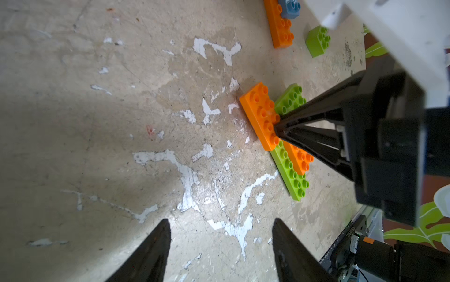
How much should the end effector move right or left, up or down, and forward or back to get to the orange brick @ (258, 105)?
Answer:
right: 4cm / up: 4cm / forward: 10cm
